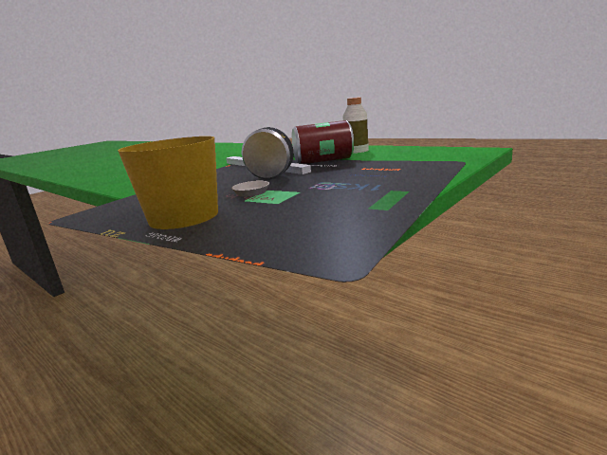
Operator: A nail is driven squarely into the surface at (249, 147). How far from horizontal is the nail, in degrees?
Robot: 1
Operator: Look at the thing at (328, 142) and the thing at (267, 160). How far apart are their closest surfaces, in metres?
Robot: 0.05
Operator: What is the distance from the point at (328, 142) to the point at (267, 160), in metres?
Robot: 0.14
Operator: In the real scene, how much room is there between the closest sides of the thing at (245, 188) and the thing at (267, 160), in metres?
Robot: 0.05
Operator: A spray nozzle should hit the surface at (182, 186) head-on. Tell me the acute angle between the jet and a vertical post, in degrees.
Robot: 82
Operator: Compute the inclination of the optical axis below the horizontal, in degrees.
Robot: 20
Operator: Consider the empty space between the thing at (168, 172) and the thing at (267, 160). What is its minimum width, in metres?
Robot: 0.14
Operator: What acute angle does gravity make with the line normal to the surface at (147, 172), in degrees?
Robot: 83
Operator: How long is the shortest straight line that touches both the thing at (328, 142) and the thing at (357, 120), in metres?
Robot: 0.03
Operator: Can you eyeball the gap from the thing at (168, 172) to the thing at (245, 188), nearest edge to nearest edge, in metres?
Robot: 0.05
